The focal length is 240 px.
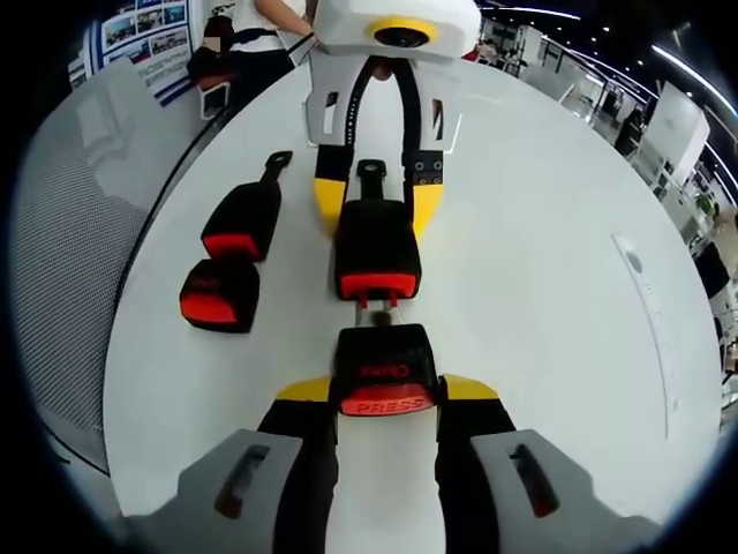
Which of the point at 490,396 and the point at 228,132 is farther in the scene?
the point at 228,132

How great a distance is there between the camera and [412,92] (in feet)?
0.38

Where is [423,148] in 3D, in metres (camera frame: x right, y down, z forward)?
(0.028, -0.077, 0.133)

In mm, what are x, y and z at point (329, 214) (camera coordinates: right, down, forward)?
(-32, -41, 156)

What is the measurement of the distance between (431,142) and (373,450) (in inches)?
7.08

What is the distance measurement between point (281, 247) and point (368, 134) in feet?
0.65

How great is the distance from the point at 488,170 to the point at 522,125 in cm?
26.4

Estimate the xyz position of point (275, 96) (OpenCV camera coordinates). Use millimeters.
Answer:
(-227, -395, 397)

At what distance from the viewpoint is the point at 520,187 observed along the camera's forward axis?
233 mm

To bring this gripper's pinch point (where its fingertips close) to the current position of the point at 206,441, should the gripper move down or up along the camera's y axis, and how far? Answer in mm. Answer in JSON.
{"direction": "down", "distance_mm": 41}

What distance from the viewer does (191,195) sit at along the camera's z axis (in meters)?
0.21

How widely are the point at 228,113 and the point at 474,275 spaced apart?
195.8 centimetres

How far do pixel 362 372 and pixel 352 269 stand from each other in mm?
56

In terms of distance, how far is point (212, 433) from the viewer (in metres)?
0.10

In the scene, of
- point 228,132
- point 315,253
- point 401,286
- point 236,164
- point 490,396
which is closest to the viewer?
point 490,396

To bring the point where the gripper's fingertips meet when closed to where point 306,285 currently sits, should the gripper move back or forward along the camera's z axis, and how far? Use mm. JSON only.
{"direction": "forward", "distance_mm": 34}

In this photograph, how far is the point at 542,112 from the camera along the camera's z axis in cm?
45.5

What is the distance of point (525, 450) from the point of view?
4.8 cm

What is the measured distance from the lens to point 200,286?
0.12 metres

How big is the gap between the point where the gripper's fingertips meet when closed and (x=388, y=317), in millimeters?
41

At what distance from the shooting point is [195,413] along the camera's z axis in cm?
10.5

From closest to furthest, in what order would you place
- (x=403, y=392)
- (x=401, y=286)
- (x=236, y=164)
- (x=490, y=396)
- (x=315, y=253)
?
(x=490, y=396) → (x=403, y=392) → (x=401, y=286) → (x=315, y=253) → (x=236, y=164)

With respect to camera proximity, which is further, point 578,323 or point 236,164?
point 236,164

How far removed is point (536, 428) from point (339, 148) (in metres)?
0.21

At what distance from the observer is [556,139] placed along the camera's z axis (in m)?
0.35

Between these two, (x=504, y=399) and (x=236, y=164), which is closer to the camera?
(x=504, y=399)

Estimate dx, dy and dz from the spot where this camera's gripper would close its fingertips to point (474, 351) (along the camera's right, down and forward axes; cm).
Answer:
(5.6, -1.5, 1.4)
